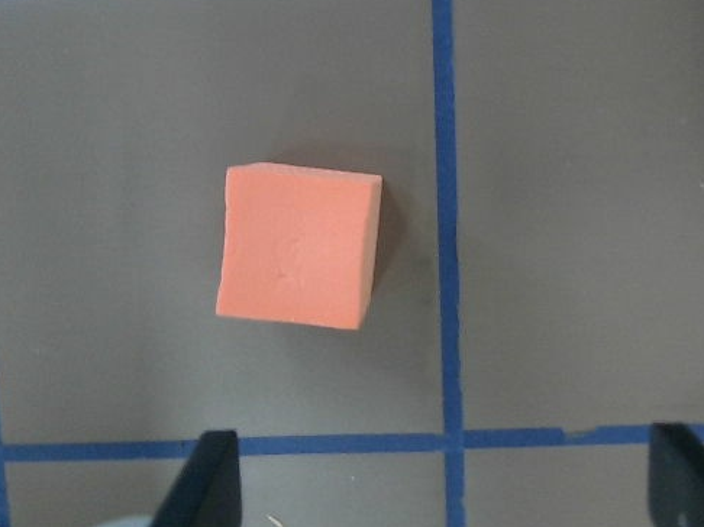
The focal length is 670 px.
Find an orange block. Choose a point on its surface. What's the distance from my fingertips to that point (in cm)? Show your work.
Where the fingertips would meet: pixel (439, 442), depth: about 16.0 cm
Orange block: pixel (302, 223), depth: about 26.9 cm
Forward = object depth - fingertip depth = 26.9 - 16.0 = 10.9 cm
Right of the fingertips: about -4.7 cm
Down from the fingertips: about -4.9 cm
Total distance = sqrt(forward^2 + right^2 + down^2) = sqrt(10.9^2 + (-4.7)^2 + (-4.9)^2) = 12.8 cm
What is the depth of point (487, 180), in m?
0.32
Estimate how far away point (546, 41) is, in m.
0.32
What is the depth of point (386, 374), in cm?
33.5
